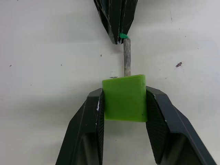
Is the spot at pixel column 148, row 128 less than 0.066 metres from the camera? no
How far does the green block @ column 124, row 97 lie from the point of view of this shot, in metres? about 0.086 metres
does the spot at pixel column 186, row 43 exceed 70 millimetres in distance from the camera yes
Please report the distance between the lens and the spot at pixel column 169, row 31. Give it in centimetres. about 12.0 centimetres
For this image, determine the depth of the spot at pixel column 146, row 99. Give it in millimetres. about 83 millimetres
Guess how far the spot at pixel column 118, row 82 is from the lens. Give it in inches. about 3.5 inches
